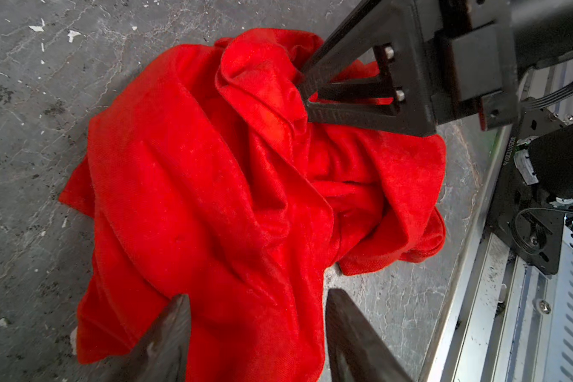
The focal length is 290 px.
Estimate the sideways and vertical offset of the red cloth at (230, 197) from the gripper's line of sight.
Answer:
Left 1.2cm; up 1.3cm
What forward advance puts the fingertips level with the red cloth at (230, 197)?
Answer:
Around 4.4cm
